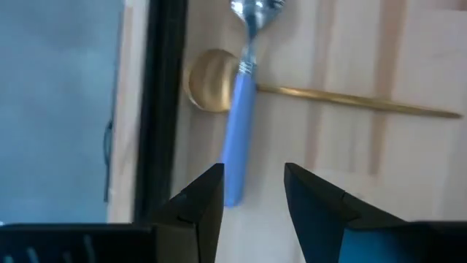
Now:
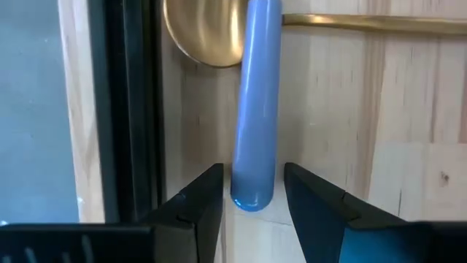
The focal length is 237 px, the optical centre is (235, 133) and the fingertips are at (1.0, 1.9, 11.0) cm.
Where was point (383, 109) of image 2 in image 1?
[320, 147]
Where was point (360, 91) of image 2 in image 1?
[305, 134]
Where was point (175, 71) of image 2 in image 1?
[187, 113]
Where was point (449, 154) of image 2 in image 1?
[363, 181]
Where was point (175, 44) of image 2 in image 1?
[188, 97]
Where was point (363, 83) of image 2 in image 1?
[307, 130]
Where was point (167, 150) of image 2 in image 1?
[177, 162]
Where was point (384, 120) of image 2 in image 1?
[321, 154]
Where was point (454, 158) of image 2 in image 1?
[367, 184]
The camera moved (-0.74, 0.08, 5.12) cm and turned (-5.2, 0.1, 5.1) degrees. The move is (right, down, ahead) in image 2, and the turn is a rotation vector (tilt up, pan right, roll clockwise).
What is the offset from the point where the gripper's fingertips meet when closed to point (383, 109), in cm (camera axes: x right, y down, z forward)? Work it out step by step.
In image 1: (320, 147)
Lens distortion: small
With the camera's turn undone = (320, 147) rotated by (5.2, -0.1, -5.1) degrees = (320, 118)
Parallax in x = 320 - 383 = -63 px
Pixels from centre = 320 - 235 = 85 px
Depth = (focal length * move right - pixels from centre * move ahead) / parallax = (237 * (-0.74) - 85 * 5.12) / (-63) = (-175.38 - 435.2) / (-63) = -610.58 / (-63) = 9.7 cm
Right of the camera = (x - centre x) * depth / focal length = (383 - 235) * 9.7 / 237 = 6.1 cm
Down from the camera = (y - centre y) * depth / focal length = (109 - 133) * 9.7 / 237 = -1.0 cm
From the fingertips = (right, down, depth) - fingertips = (6.1, -1.0, 9.7) - (1.0, 1.9, 11.0) = (5.1, -2.9, -1.3) cm
Would the fingertips close on that exact spot? no
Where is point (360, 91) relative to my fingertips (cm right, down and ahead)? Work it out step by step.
In image 1: (305, 134)
Lens distortion: small
With the camera's turn undone = (305, 134) rotated by (5.2, -0.1, -5.1) degrees = (304, 106)
Parallax in x = 304 - 360 = -56 px
Pixels from centre = 304 - 235 = 69 px
Depth = (focal length * move right - pixels from centre * move ahead) / parallax = (237 * (-0.74) - 69 * 5.12) / (-56) = (-175.38 - 353.28) / (-56) = -528.66 / (-56) = 9.4 cm
Right of the camera = (x - centre x) * depth / focal length = (360 - 235) * 9.4 / 237 = 5.0 cm
Down from the camera = (y - centre y) * depth / focal length = (91 - 133) * 9.4 / 237 = -1.7 cm
From the fingertips = (right, down, depth) - fingertips = (5.0, -1.7, 9.4) - (1.0, 1.9, 11.0) = (4.0, -3.6, -1.6) cm
Would the fingertips close on that exact spot? no
